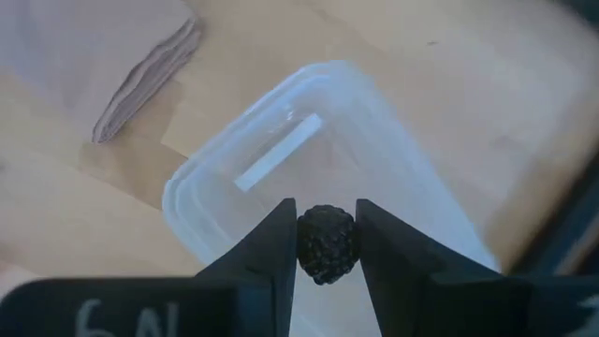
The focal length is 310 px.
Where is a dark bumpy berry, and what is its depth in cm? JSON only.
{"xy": [328, 228], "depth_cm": 9.6}
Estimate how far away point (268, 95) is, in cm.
22.6
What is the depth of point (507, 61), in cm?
23.4
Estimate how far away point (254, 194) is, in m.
0.238
